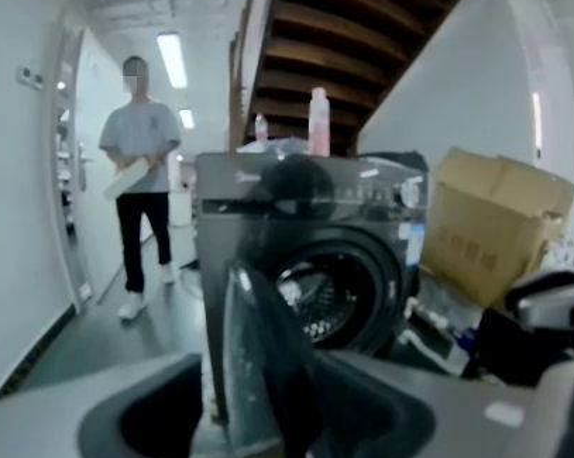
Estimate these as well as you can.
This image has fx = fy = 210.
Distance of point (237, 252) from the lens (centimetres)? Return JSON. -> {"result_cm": 42.4}
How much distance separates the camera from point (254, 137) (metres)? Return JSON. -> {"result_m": 2.092}
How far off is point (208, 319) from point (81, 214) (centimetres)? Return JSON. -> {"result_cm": 134.1}
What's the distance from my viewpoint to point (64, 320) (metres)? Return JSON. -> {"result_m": 0.801}
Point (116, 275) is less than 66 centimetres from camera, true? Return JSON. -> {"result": false}
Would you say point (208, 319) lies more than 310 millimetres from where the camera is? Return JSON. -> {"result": true}
